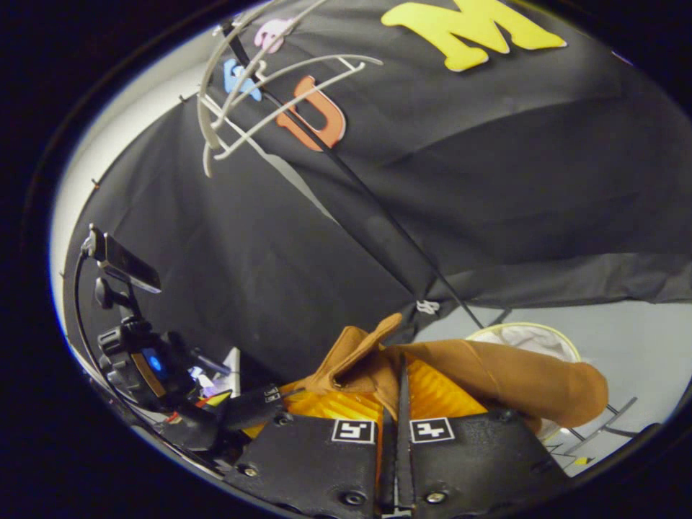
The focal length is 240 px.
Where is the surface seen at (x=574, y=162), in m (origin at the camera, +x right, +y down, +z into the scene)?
(0.518, -0.279, 0.294)

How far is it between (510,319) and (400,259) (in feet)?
2.01

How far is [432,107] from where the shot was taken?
40.9 centimetres

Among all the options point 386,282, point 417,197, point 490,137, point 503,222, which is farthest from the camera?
point 386,282

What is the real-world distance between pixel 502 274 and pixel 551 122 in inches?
27.78

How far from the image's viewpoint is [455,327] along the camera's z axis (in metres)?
1.01

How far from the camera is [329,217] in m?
1.06

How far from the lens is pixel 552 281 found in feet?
2.04

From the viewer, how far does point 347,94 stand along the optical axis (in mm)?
478

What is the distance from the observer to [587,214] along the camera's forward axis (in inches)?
14.19

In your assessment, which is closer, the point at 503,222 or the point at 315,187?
the point at 503,222

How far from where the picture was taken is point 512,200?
1.643ft

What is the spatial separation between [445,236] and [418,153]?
368 millimetres

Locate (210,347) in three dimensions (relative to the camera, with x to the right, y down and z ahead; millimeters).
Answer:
(-745, 502, 984)

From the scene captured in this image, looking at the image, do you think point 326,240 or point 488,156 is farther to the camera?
point 326,240

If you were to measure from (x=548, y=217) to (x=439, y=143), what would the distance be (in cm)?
39.7

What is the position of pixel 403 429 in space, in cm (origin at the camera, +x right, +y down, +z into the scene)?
(1.7, 7.3, 6.3)

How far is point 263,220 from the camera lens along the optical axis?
39.20 inches

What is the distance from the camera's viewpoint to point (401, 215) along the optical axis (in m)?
0.81

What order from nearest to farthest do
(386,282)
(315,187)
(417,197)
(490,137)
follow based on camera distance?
(490,137), (417,197), (315,187), (386,282)

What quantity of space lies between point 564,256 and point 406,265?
0.72 metres

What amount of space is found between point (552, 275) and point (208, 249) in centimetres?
155.1

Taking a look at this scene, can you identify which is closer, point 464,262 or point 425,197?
point 425,197
